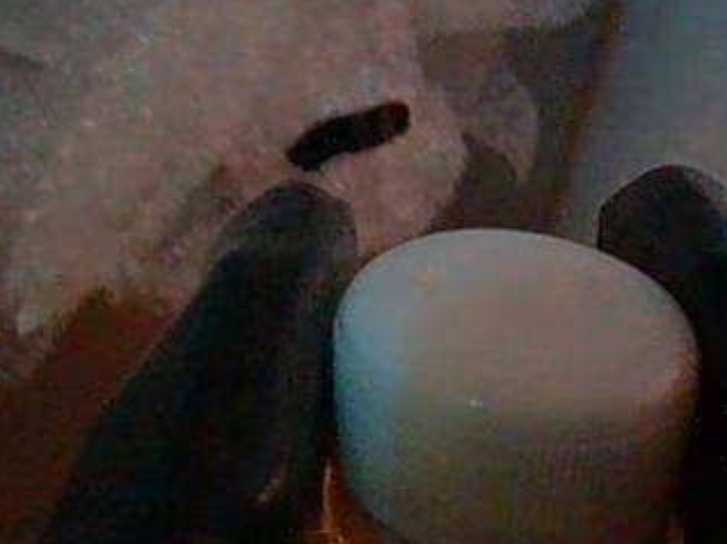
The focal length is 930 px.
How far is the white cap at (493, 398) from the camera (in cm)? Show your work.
Physical size ≈ 2.5 cm
Endpoints: (337, 370), (684, 433)
Apparent size = √((684 - 337)² + (433 - 370)²) = 353 px
Distance from the camera = focal length × physical size / apparent size = 930 × 2.5 / 353 = 6.6 cm
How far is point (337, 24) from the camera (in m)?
0.278
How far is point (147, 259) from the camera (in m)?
0.272
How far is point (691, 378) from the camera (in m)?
0.068
